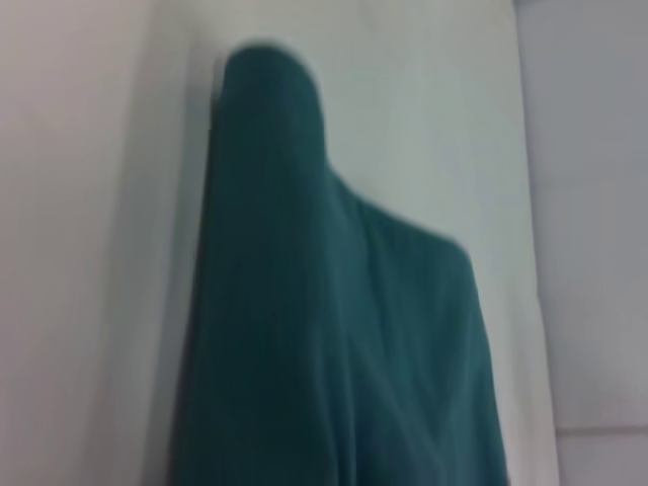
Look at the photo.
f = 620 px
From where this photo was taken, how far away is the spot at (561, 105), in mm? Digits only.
1010

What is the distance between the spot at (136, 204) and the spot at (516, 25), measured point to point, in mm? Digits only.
1065

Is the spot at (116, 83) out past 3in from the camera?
Yes

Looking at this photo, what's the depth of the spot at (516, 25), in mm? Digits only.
1101

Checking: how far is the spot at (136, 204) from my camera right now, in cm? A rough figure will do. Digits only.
19

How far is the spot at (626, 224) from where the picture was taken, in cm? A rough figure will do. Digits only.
90

